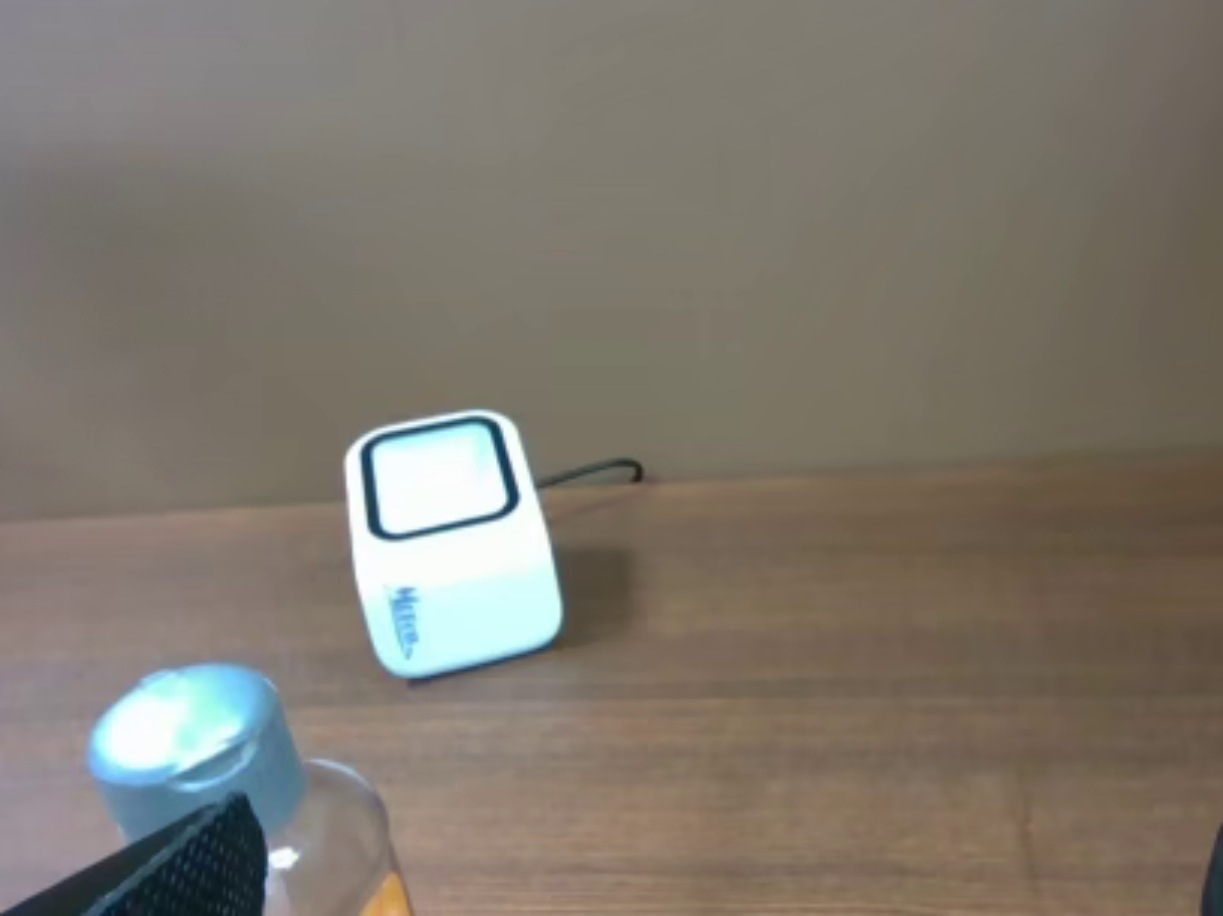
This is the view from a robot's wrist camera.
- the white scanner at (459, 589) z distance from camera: 44.9 centimetres.
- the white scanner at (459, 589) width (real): 8.9 centimetres.
